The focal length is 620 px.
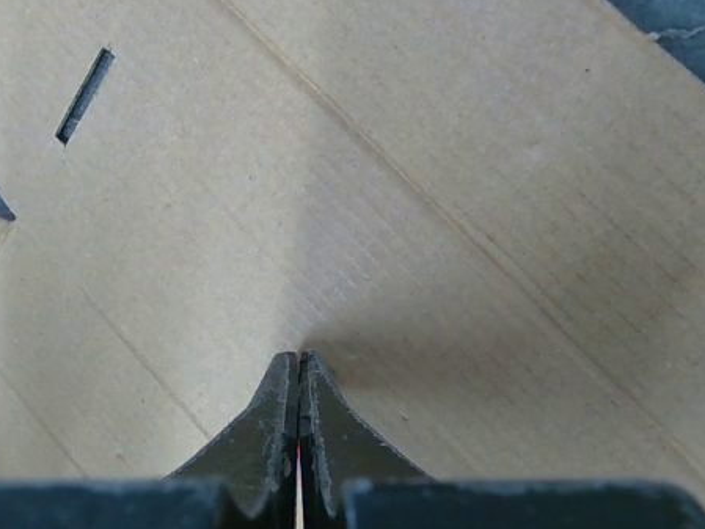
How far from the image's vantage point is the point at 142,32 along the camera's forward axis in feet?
0.503

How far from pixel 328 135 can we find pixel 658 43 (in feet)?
0.217

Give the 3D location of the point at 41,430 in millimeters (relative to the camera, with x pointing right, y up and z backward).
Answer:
(-101, -54, -190)

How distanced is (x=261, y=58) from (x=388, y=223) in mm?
48

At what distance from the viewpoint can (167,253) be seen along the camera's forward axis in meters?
0.160

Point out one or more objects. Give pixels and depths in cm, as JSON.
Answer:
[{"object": "cardboard", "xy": [404, 186], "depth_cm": 13.6}]

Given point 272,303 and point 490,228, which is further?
point 272,303

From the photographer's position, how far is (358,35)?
134 mm

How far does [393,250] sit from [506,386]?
39 mm

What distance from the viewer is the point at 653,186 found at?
0.119 m

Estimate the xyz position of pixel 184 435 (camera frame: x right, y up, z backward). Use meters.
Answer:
(-0.048, -0.049, -0.169)

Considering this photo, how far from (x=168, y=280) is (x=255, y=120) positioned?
4.9 cm

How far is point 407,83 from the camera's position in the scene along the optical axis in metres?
0.132

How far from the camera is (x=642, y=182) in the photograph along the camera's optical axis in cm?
12.0

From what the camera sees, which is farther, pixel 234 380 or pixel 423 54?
pixel 234 380

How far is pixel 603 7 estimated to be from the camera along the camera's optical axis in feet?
0.389

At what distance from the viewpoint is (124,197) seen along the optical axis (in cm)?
16.2

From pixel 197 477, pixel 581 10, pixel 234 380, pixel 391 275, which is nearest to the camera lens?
pixel 197 477
